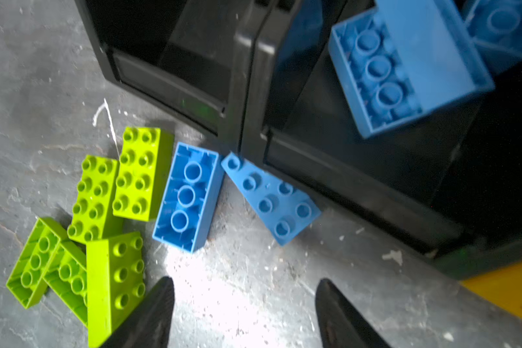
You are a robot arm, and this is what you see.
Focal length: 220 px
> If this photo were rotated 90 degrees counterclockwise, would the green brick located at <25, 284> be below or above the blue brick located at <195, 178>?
below
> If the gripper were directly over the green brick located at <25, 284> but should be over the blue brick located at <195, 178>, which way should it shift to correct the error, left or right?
right
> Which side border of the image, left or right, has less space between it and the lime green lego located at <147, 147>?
left
